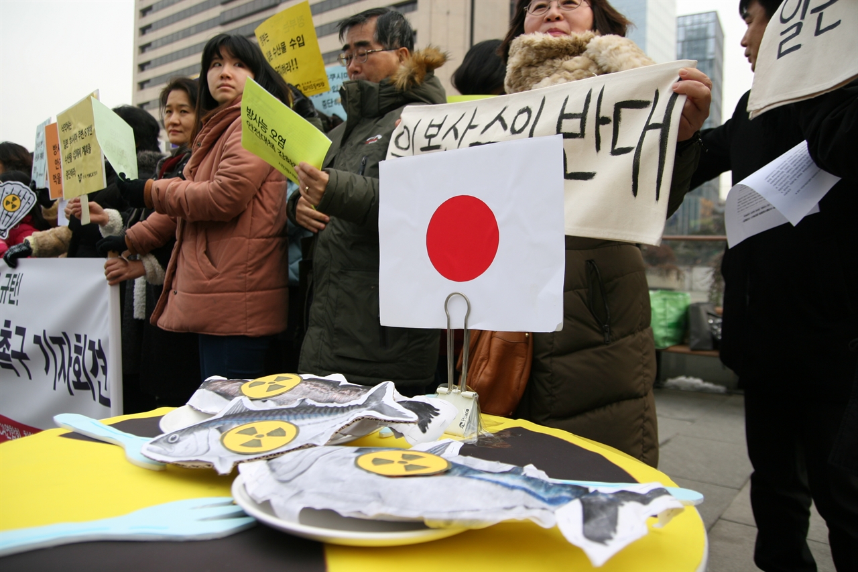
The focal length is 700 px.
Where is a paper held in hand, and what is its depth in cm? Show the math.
Position in the image: (775, 195)
Opposite edges: (726, 226), (820, 168)
Apparent size = √((820 − 726)² + (226 − 168)²) = 110 px
True size ≈ 21.2 cm
Depth = focal length × true size ÷ apparent size = 700 × 21.2 ÷ 110 = 134.9 cm
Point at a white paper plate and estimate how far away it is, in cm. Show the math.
Position in the image: (340, 525)
Opposite edges: (236, 502), (462, 532)
Apparent size = √((462 − 236)² + (532 − 502)²) = 228 px
True size ≈ 24.8 cm
Depth = focal length × true size ÷ apparent size = 700 × 24.8 ÷ 228 = 76.1 cm
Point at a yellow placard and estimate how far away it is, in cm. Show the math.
Position in the image: (279, 132)
Opposite edges: (241, 98), (321, 167)
Apparent size = √((321 − 241)² + (167 − 98)²) = 106 px
True size ≈ 24.3 cm
Depth = focal length × true size ÷ apparent size = 700 × 24.3 ÷ 106 = 160.5 cm
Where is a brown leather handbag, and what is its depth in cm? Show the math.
Position in the image: (499, 369)
Opposite edges: (496, 414), (501, 332)
Apparent size = √((501 − 496)² + (414 − 332)²) = 82 px
True size ≈ 17.4 cm
Depth = focal length × true size ÷ apparent size = 700 × 17.4 ÷ 82 = 148.5 cm
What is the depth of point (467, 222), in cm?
116.8
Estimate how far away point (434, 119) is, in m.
1.671
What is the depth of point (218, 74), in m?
2.216
